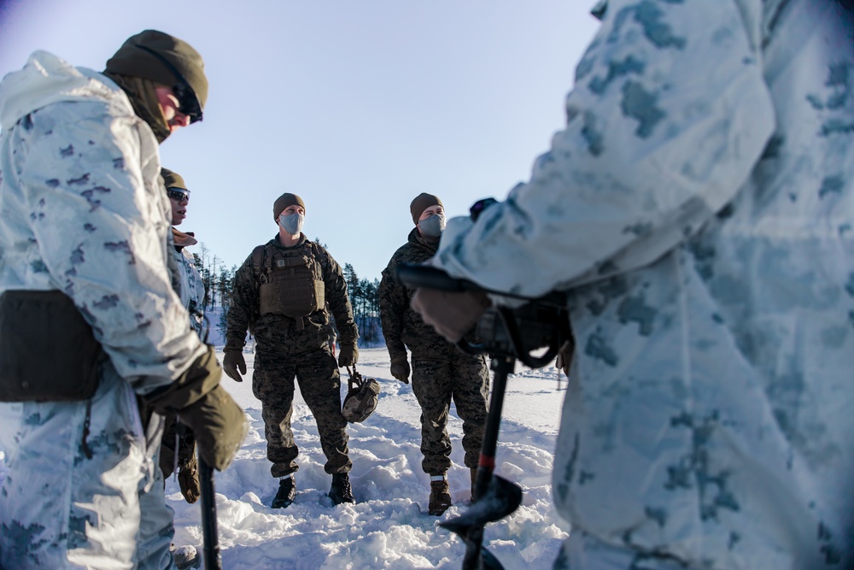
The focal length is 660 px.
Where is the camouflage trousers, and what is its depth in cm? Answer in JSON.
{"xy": [317, 400], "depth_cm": 379.3}
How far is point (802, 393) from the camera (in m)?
1.293
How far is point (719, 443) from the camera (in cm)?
128.3
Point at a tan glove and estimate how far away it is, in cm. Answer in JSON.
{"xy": [204, 410], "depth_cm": 173.0}
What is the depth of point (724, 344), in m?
1.289
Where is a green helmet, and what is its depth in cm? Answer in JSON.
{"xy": [359, 398], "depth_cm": 360.7}
